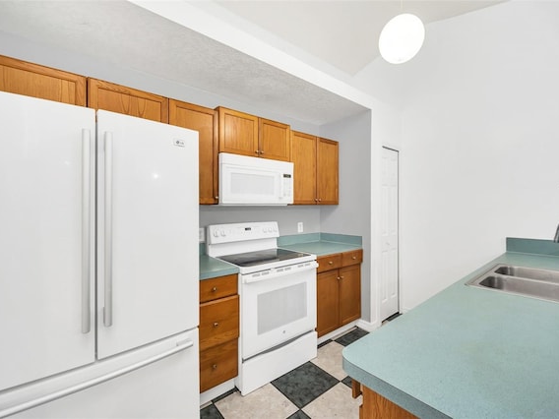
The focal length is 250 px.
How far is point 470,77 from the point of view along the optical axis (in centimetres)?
248

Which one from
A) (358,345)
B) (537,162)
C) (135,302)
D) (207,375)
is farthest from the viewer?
(537,162)

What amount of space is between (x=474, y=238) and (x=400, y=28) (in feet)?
7.41

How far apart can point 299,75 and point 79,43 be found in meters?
1.57

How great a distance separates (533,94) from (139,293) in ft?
11.3

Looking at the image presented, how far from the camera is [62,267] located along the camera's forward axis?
1.03 metres

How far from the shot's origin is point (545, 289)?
1424mm

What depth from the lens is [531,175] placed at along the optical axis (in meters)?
2.17

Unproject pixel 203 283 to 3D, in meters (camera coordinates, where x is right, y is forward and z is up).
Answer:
(-0.51, 1.68, -0.50)

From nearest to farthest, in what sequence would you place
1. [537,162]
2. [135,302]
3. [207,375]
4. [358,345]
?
[358,345], [135,302], [207,375], [537,162]

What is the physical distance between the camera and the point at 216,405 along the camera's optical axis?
1742 millimetres

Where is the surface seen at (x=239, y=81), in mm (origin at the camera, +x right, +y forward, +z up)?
(-344, 2151, 1121)

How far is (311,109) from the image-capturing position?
9.03 feet

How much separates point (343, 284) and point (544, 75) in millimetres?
2643

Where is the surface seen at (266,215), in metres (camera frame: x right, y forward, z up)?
(-0.15, 2.79, -0.07)

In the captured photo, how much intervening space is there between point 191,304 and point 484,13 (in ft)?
11.8

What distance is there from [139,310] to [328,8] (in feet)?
8.01

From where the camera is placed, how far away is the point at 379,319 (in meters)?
2.81

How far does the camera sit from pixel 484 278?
1471mm

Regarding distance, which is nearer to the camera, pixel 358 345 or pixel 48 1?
pixel 358 345

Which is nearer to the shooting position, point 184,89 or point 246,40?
point 246,40

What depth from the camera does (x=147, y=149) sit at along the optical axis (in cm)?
124

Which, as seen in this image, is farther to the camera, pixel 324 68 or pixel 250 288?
pixel 324 68
